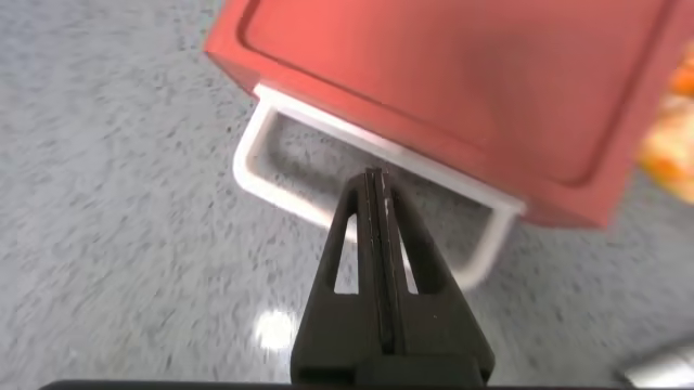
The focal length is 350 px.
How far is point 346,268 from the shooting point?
22.8 cm

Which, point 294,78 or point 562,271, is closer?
point 294,78

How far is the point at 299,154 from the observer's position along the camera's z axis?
0.778 ft

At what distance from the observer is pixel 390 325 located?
74mm

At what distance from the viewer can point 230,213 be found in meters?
0.239

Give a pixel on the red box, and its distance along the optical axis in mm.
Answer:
(455, 75), 153 mm

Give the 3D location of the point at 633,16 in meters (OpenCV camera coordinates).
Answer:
(0.123, -0.078, 0.149)

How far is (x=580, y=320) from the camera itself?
211 mm

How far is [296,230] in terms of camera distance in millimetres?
233

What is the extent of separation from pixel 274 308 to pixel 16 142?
0.231 m

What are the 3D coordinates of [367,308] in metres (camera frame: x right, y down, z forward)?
(0.005, 0.024, 0.078)

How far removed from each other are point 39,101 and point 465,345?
0.332 meters

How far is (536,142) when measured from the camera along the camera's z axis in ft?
0.480

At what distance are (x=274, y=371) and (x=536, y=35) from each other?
236 millimetres

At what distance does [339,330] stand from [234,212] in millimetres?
182

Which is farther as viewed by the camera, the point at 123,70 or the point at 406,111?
the point at 123,70

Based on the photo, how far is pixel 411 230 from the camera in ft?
0.344
